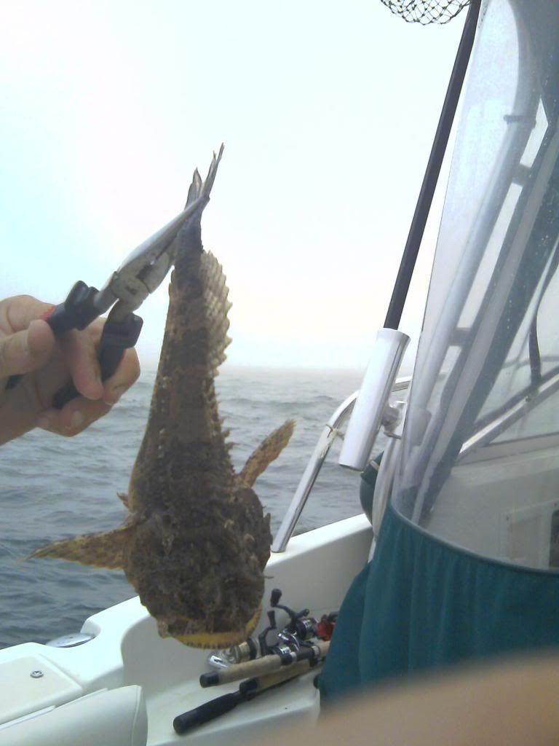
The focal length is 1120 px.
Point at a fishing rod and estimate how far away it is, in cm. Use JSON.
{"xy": [237, 697], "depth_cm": 218.6}
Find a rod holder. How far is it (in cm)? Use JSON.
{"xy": [372, 398], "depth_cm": 176.4}
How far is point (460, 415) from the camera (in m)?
1.724
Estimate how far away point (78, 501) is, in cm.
164.0
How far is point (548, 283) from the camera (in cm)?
164.8
